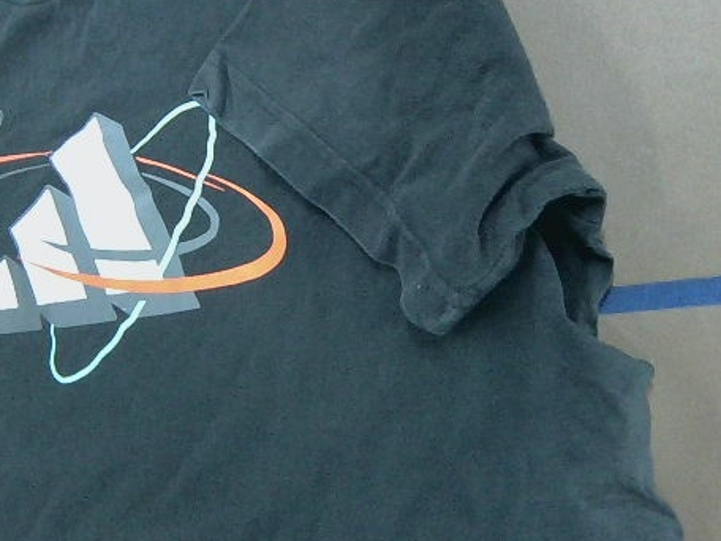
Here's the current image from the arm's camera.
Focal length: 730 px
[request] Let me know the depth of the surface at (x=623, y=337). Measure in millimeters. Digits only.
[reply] 268
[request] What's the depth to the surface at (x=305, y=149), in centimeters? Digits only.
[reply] 32.4
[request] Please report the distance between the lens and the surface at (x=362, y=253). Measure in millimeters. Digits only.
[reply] 315
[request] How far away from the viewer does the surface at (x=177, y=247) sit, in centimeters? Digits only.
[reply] 36.1
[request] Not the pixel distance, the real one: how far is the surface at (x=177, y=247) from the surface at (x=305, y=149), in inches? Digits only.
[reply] 3.4
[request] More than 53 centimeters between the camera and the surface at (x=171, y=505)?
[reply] No.
